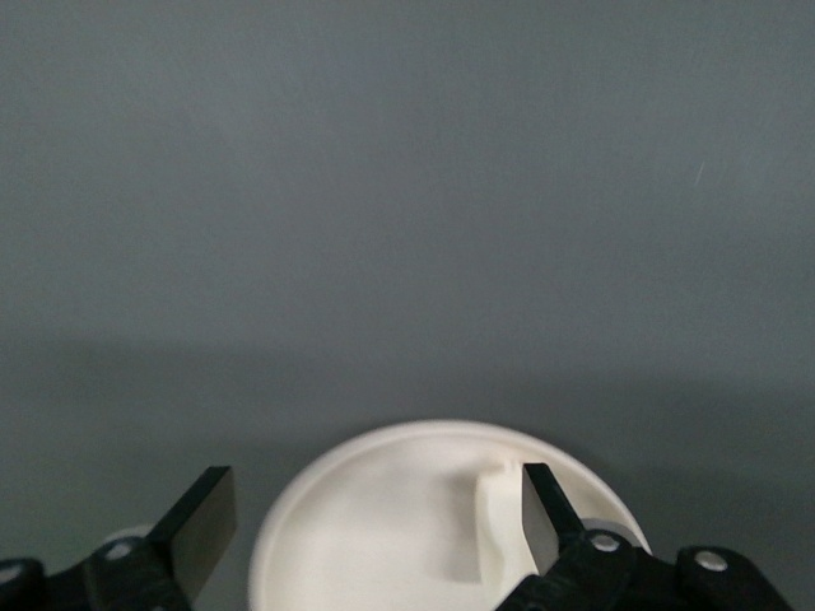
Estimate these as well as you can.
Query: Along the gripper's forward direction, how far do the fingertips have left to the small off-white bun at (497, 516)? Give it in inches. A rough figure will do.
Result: ~4 inches.
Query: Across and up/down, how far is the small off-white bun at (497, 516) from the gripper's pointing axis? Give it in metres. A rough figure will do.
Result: 0.06 metres right, 0.06 metres down.
